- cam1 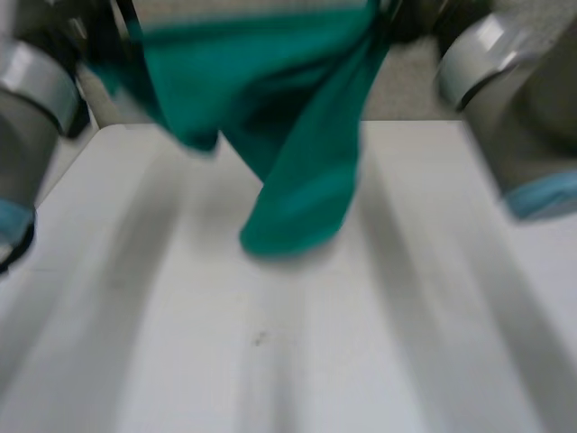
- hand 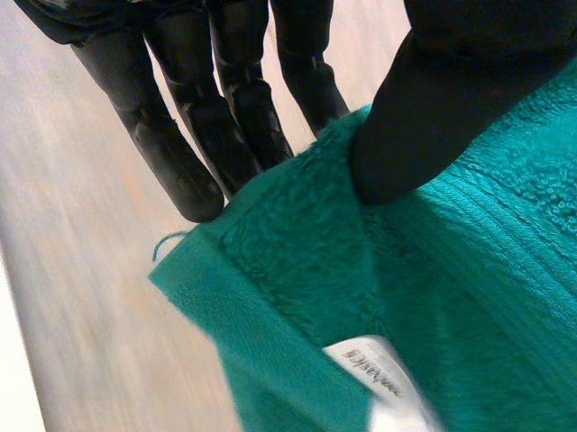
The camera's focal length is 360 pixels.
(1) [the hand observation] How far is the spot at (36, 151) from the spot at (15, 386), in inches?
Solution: About 14.5 inches, straight-line.
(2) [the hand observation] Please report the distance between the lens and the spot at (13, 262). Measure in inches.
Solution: It's about 22.2 inches away.
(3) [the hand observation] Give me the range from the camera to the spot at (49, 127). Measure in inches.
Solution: Its depth is about 23.8 inches.
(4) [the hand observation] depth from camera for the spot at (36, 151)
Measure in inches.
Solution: Approximately 23.4 inches.
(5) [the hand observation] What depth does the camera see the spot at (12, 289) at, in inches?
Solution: 21.9 inches.
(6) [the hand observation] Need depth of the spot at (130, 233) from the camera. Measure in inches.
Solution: 23.3 inches from the camera.
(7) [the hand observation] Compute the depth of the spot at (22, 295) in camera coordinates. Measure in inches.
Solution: Roughly 22.0 inches from the viewpoint.
